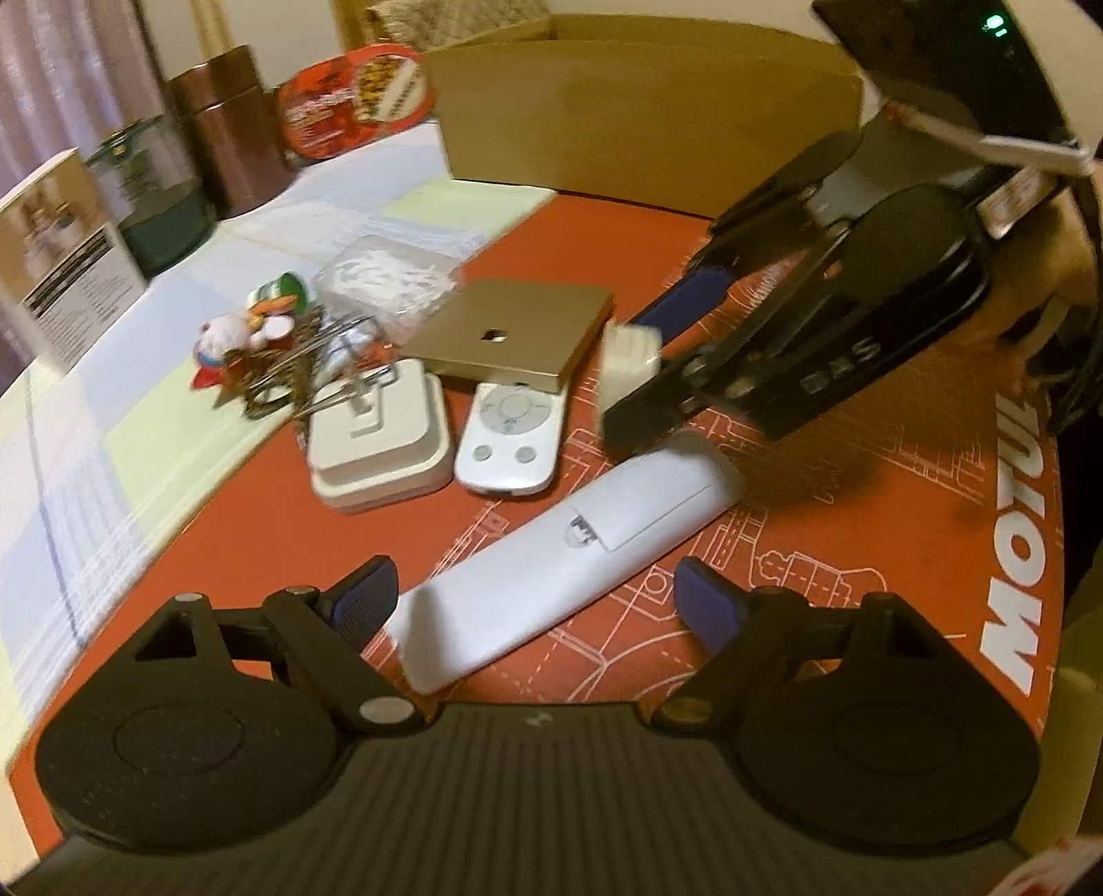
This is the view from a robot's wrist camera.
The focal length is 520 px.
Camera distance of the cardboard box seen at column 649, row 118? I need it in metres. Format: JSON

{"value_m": 0.296}

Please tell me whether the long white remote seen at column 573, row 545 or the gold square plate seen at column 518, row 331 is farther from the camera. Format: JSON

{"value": "gold square plate"}

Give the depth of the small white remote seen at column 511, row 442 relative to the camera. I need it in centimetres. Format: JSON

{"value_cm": 21.0}

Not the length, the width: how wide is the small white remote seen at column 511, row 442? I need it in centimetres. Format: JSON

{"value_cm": 4.2}

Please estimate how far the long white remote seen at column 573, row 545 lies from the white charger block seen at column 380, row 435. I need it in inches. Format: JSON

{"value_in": 3.6}

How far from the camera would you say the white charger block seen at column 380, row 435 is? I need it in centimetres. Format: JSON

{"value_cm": 20.5}

